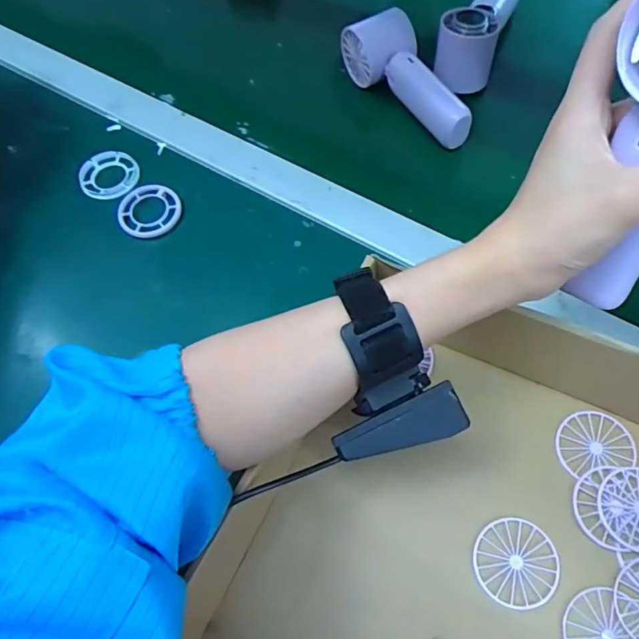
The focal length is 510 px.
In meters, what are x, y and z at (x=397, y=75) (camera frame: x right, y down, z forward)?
(0.074, -0.225, 0.486)

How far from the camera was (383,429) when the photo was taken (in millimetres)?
263

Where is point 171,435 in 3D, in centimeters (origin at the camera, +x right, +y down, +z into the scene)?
(-6.1, 5.0, 21.7)

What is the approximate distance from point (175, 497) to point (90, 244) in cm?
33.1

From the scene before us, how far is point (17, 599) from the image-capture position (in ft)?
0.547

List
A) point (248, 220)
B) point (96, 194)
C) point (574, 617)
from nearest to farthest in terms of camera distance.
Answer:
point (574, 617), point (248, 220), point (96, 194)

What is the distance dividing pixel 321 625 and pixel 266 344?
178 millimetres

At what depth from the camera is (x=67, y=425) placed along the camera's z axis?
0.709 ft

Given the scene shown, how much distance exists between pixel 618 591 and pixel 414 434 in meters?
0.161

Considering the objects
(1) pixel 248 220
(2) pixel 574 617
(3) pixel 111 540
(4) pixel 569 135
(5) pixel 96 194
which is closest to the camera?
(3) pixel 111 540

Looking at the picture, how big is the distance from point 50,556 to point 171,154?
16.06 inches

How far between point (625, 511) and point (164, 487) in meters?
0.274

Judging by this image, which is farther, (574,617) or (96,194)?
(96,194)

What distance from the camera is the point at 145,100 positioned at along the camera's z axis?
552mm

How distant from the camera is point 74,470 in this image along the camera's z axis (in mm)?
207

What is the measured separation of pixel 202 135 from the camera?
0.512 meters

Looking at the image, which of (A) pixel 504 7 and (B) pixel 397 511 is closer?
(B) pixel 397 511

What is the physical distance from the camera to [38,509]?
18.1 centimetres

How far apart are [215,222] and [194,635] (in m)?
0.311

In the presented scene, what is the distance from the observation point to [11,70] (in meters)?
0.582

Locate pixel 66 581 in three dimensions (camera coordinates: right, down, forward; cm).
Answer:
(-8.4, 8.8, 17.2)

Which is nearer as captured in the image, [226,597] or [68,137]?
[226,597]

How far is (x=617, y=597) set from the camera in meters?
0.280
